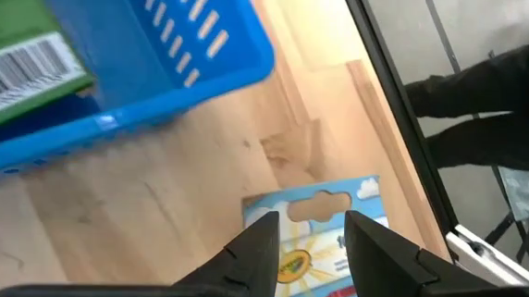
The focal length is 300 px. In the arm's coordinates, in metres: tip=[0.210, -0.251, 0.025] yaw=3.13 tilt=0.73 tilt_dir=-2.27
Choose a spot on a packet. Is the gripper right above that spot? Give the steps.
Packet: at (314, 252)
Going straight down, the gripper lands at: (271, 223)
Error right in the picture ~ 0.023 m
Error up in the picture ~ -0.014 m
Picture right, in the arm's axes = (cos(yaw), sin(yaw)) = (cos(3.13), sin(3.13)) = (-1.000, 0.012)
Picture up, in the arm's axes = (-sin(yaw), cos(yaw)) = (-0.012, -1.000)
Move = error right * picture right + error up * picture up = 0.023 * (-1.000, 0.012) + (-0.014) * (-0.012, -1.000) = (-0.023, 0.014) m
Target = tip + move = (0.210, -0.251) + (-0.023, 0.014) = (0.187, -0.237) m
Distance to move = sqrt((-0.023)**2 + 0.014**2) = 0.027 m
Lined up (within 0.02 m)? 0.027 >= 0.02, so no
